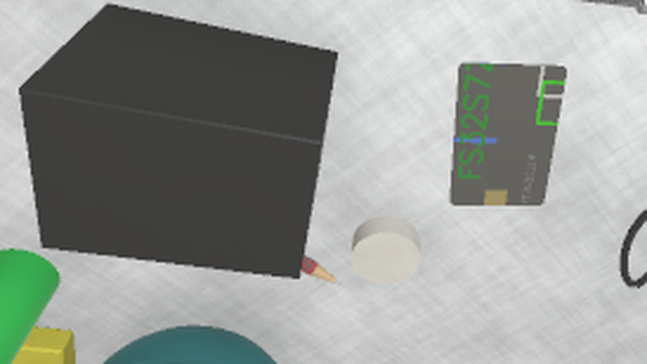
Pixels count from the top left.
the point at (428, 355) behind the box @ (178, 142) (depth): 18 cm
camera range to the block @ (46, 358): 42 cm
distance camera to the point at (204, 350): 37 cm
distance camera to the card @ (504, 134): 32 cm
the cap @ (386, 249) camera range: 35 cm
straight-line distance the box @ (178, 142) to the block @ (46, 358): 23 cm
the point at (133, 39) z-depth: 28 cm
